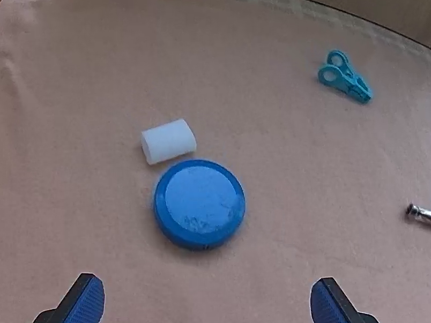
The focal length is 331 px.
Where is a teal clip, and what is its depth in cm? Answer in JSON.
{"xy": [344, 85], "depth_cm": 24.7}
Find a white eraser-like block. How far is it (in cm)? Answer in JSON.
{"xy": [169, 140], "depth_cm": 18.9}
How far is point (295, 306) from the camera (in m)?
0.173
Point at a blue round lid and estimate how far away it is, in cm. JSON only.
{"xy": [199, 205], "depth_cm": 17.5}
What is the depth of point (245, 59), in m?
0.248
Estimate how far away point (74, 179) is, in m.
0.181
